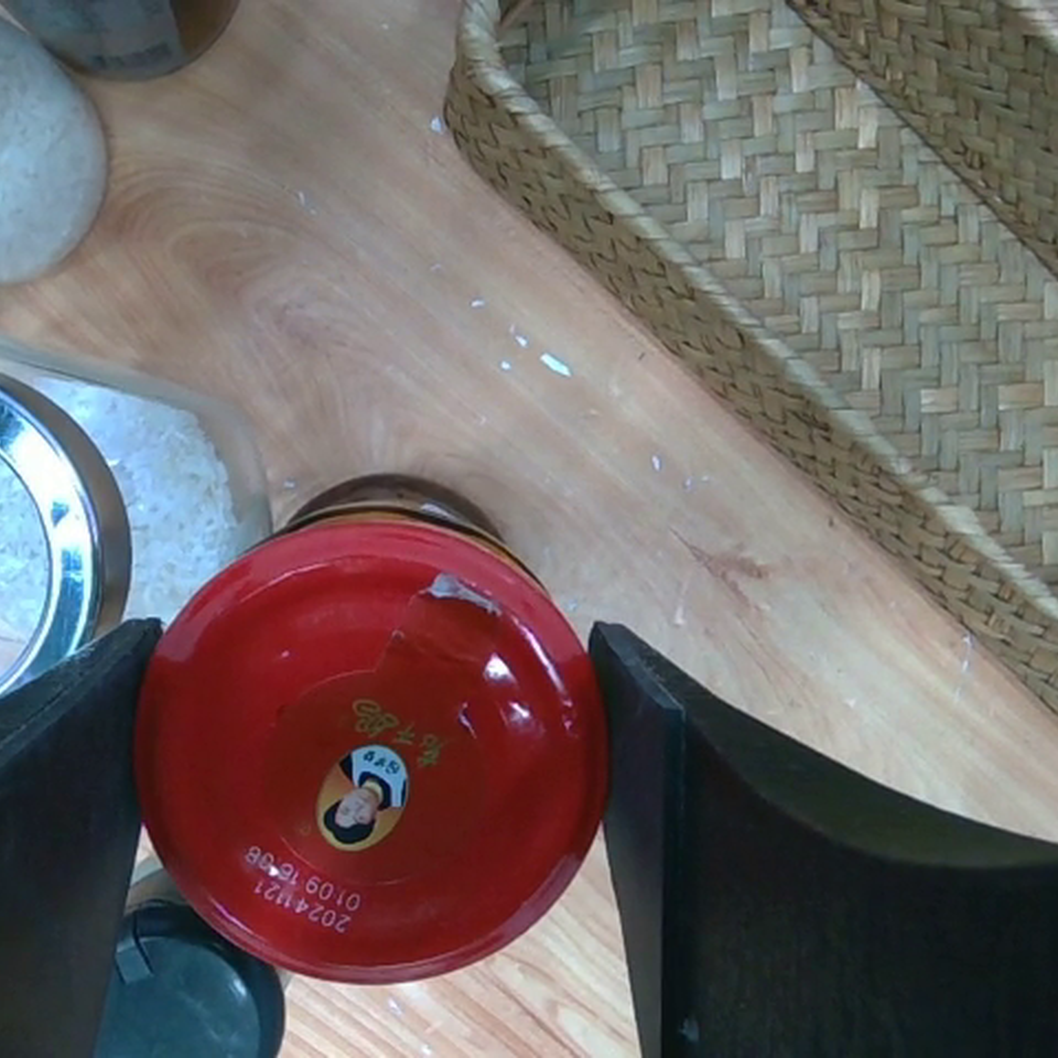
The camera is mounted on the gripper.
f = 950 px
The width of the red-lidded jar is 0.063 m.
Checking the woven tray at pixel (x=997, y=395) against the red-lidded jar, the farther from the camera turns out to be the woven tray.
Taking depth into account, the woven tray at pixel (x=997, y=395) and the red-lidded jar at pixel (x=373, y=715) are 0.217 m apart.
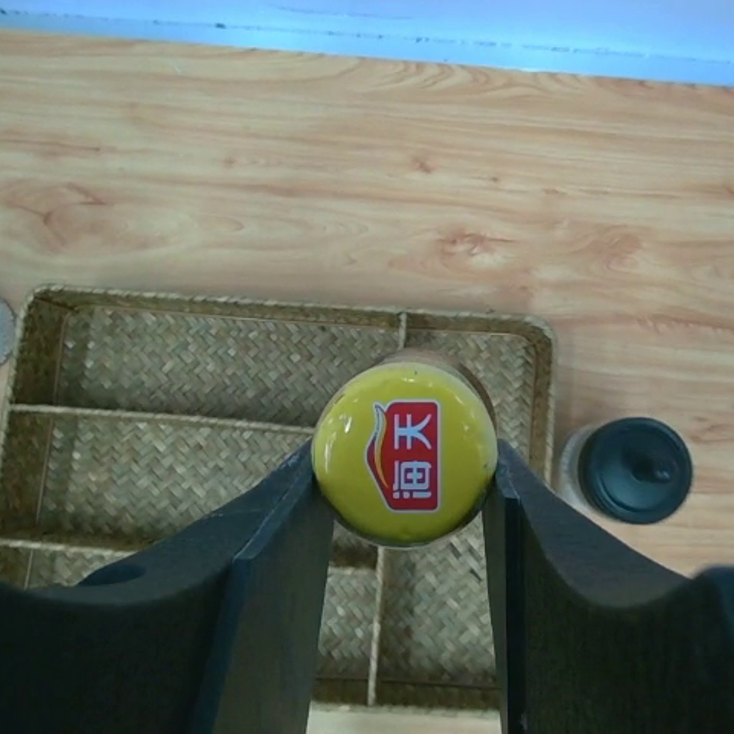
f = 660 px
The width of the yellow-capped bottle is 0.034 m.
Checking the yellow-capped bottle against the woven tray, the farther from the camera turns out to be the woven tray.
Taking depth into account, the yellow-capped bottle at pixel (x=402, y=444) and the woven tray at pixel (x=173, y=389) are 0.405 m apart.
